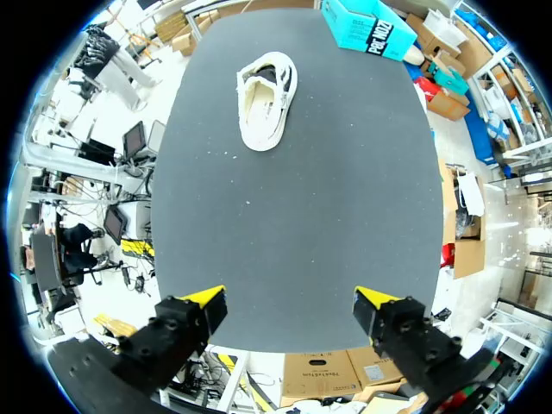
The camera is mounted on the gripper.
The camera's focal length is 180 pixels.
Input: The spot at pixel 156,343 vs the spot at pixel 353,143, which is nearer the lens?
Output: The spot at pixel 156,343
Input: Can you tell how far the spot at pixel 379,172 is from the camera?
Output: About 32.5 centimeters
Input: I want to know how far the spot at pixel 298,315 is from the camera.
Output: About 32.7 centimeters
Input: So how far is the spot at pixel 353,143 from the spot at pixel 156,343?
Output: About 39.3 centimeters
Input: Camera-to-spot at pixel 373,232 range?
Output: About 32.5 centimeters
Input: How far from the camera would you say the spot at pixel 413,233 is?
Output: About 32.3 centimeters
